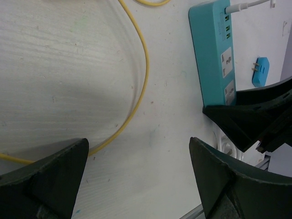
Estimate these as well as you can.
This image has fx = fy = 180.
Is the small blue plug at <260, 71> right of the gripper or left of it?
My answer: right.
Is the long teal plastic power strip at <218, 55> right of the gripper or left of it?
My answer: right.
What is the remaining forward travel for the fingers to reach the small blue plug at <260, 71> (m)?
Looks like 0.253 metres.
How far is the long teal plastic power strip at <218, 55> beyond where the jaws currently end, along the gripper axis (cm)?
11.8 centimetres along the approach axis.
